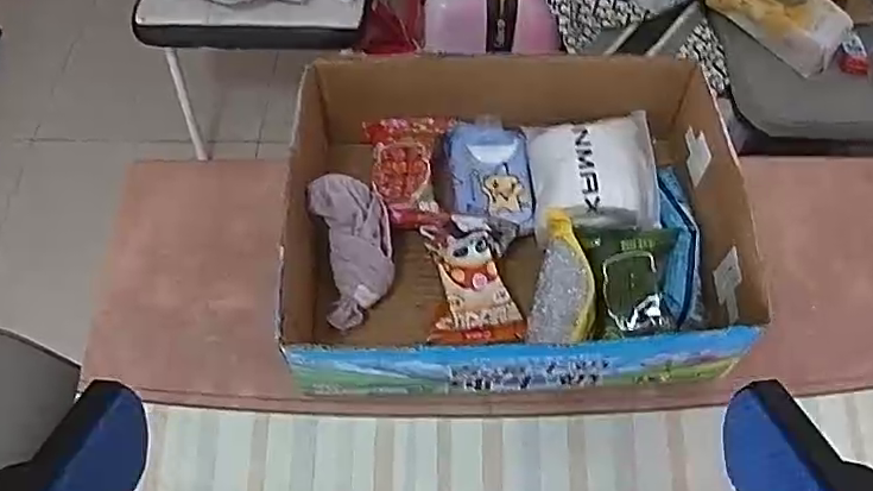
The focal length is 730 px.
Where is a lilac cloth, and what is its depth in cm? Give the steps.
Pixel: (353, 253)
Opposite edges: (340, 174), (366, 314)
Size in pixels = √((366 − 340)² + (314 − 174)²) = 142 px
Actual size ≈ 11.0 cm
Depth = focal length × actual size ÷ size in pixels = 730 × 11.0 ÷ 142 = 56.5 cm
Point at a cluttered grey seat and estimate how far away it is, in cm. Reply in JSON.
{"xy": [830, 108], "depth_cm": 110.0}
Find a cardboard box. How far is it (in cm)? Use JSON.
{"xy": [739, 235], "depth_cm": 52.2}
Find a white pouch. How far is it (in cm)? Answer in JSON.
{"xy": [594, 164], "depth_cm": 59.0}
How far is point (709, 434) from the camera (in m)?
0.524
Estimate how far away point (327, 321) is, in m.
0.571
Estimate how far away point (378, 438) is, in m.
0.529
